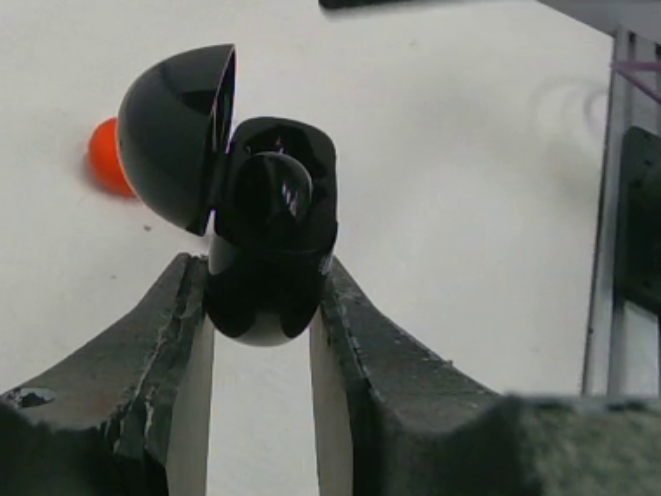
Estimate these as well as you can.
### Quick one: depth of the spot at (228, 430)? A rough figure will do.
29 cm

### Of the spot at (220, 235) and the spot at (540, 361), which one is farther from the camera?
the spot at (540, 361)

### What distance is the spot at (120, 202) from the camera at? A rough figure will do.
34 cm

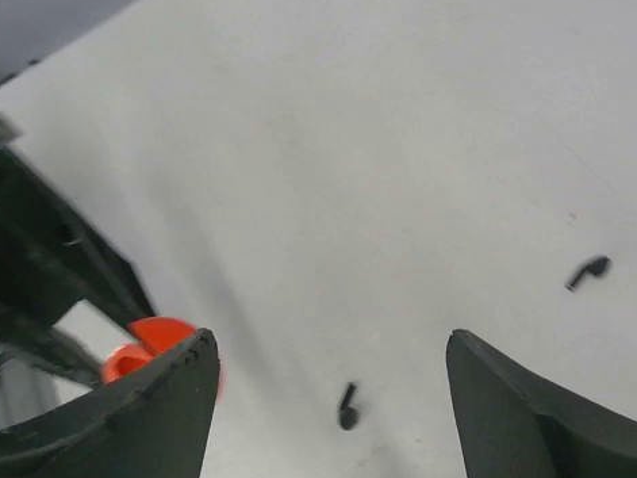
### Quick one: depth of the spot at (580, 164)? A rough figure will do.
39 cm

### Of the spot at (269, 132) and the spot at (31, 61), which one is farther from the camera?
the spot at (31, 61)

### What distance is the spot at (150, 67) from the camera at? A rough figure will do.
56 cm

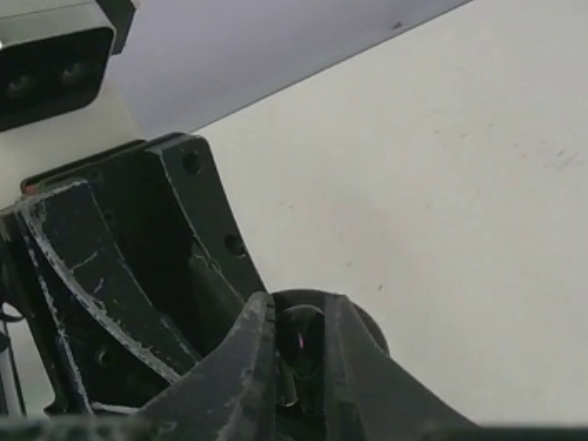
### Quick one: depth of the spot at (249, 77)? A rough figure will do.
77 cm

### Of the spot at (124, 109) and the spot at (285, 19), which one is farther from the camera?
the spot at (285, 19)

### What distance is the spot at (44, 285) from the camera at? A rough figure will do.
21 cm

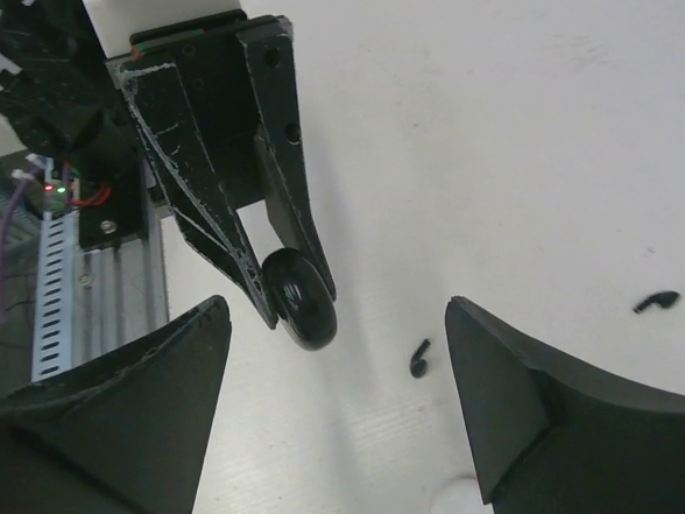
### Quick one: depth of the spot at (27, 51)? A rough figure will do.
27 cm

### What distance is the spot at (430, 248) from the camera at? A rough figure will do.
40 cm

